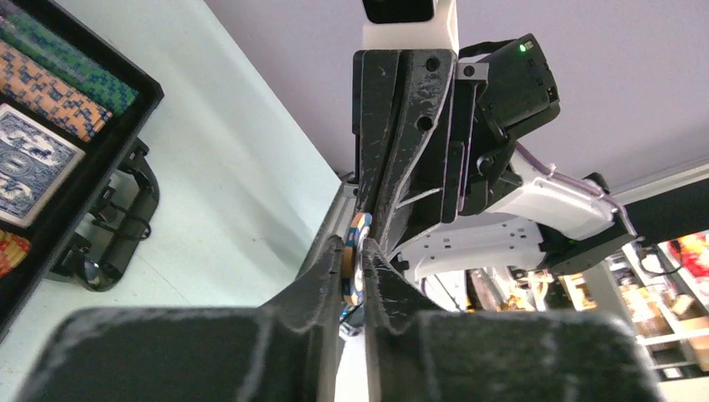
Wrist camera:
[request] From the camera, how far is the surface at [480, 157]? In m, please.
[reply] About 0.302 meters from the camera.
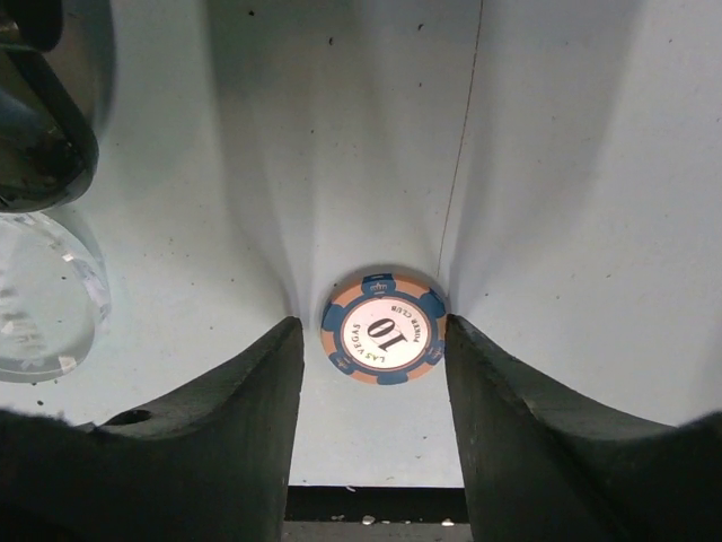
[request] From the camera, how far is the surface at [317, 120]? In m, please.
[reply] About 0.123 meters from the camera.
